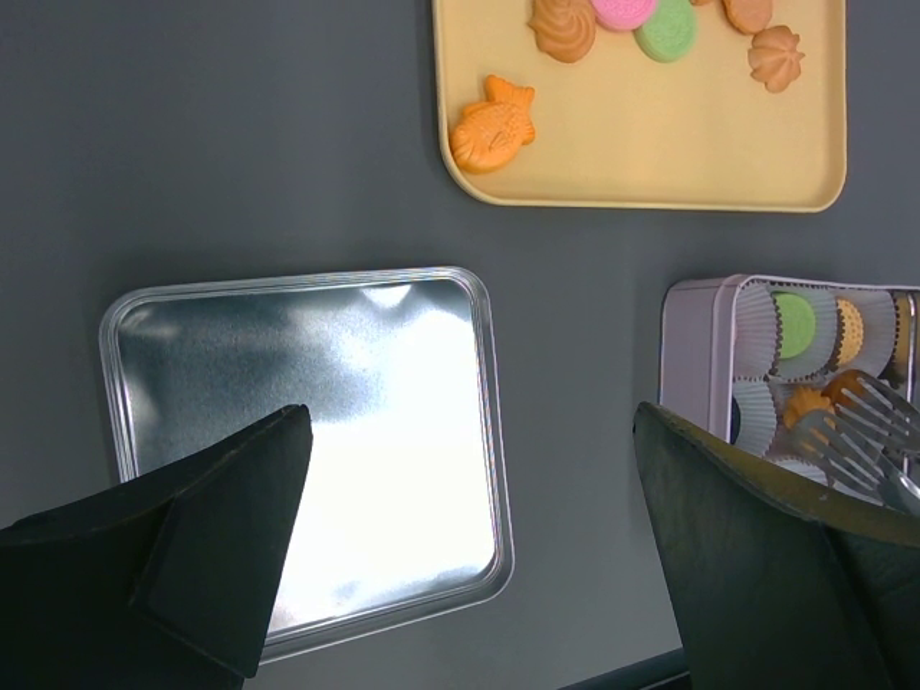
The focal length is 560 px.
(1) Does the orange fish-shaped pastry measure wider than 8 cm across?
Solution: nope
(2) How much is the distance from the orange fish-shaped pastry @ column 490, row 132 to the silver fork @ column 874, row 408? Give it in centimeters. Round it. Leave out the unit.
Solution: 31
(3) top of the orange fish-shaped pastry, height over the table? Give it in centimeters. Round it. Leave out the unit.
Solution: 2
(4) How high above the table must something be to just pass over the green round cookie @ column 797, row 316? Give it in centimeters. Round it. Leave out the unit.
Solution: 3
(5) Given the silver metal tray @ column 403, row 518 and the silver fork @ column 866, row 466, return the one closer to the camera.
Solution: silver metal tray
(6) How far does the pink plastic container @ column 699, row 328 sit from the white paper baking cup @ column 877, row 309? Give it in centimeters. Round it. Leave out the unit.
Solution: 17
